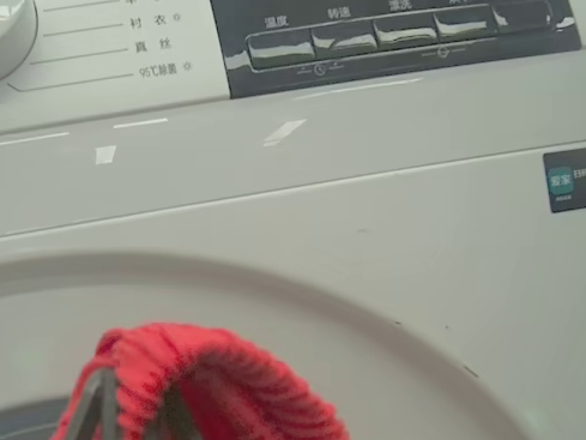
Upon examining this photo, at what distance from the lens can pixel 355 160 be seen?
0.24 meters

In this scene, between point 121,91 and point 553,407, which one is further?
point 553,407

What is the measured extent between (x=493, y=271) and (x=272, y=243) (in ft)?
0.29

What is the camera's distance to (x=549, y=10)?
11.05 inches

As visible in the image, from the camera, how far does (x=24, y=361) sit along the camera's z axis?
206 mm

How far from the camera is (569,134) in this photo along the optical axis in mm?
276

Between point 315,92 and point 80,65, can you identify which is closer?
point 80,65

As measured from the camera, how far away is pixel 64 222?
203 mm

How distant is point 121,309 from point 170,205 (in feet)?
0.15

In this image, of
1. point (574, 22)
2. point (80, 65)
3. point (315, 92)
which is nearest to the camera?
point (80, 65)

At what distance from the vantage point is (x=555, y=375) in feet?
0.88

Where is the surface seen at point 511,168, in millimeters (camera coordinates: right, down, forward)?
(83, -19, 265)

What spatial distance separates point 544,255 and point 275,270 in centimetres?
11.0

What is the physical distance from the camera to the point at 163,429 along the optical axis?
83 millimetres

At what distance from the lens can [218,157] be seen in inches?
8.86

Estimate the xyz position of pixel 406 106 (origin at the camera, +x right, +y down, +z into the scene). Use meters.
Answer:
(0.042, -0.042, 0.253)

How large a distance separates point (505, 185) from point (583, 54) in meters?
0.07

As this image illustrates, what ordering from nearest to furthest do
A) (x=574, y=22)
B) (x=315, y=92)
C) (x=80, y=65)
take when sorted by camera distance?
1. (x=80, y=65)
2. (x=315, y=92)
3. (x=574, y=22)

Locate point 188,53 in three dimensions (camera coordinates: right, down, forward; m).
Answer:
(-0.038, -0.062, 0.225)

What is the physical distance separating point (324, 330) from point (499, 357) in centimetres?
6.9

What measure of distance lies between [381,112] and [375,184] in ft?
0.09

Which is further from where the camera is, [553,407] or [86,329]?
[553,407]

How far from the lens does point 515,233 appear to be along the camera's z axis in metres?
0.26
